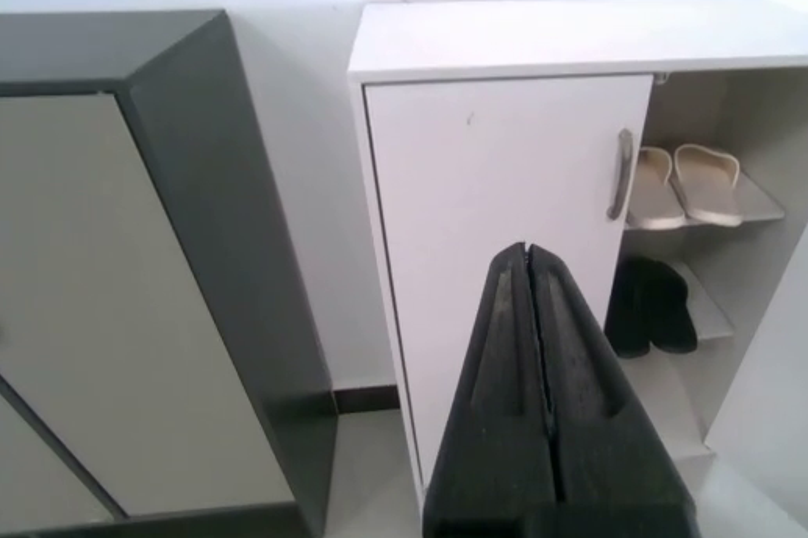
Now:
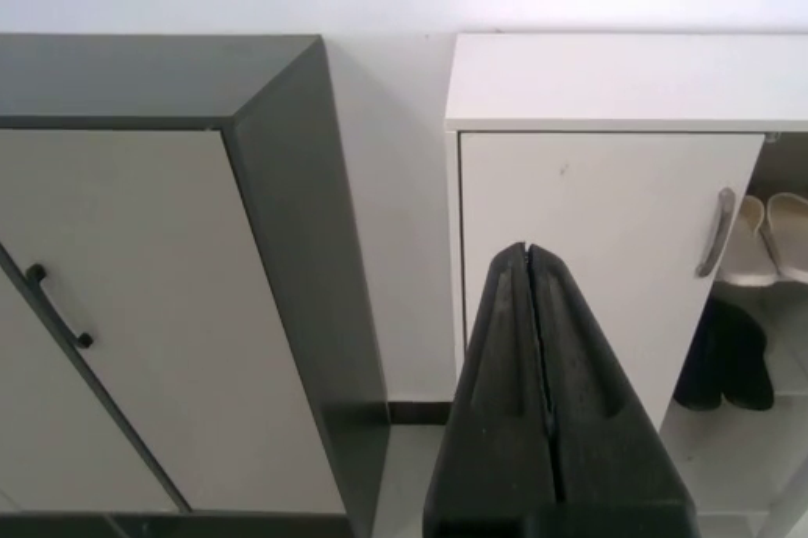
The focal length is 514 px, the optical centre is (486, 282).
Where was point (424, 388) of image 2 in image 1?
[368, 372]
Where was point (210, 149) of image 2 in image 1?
[105, 115]
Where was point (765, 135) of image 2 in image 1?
[653, 75]
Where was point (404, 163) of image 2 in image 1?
[324, 141]
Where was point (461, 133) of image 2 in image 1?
[366, 86]
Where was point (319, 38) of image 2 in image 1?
[223, 12]
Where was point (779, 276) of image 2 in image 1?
[687, 218]
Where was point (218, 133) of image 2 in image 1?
[111, 97]
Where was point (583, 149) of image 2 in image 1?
[486, 97]
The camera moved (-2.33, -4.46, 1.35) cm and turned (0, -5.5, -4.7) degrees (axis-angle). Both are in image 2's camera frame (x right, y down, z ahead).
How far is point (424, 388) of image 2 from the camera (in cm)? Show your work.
Same point in image 1: (368, 372)
Lens distortion: small
Corrected for the turn = (368, 372) rotated by (0, 5.5, 4.7) degrees = (412, 363)
Parallax in y = 363 - 388 = -25 px
Pixels from centre = 363 - 282 = 81 px
Depth = (focal length * move down - pixels from centre * move ahead) / parallax = (514 * (-4.46) - 81 * 1.35) / (-25) = (-2292.44 - 109.35) / (-25) = -2401.79 / (-25) = 96.1 cm
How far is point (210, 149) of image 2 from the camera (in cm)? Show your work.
Same point in image 1: (105, 115)
Lens distortion: small
Corrected for the turn = (105, 115) rotated by (0, 5.5, 4.7) degrees = (190, 98)
Parallax in y = 98 - 149 = -51 px
Pixels from centre = 98 - 282 = -184 px
Depth = (focal length * move down - pixels from centre * move ahead) / parallax = (514 * (-4.46) - (-184) * 1.35) / (-51) = (-2292.44 - (-248.4)) / (-51) = -2044.04 / (-51) = 40.1 cm
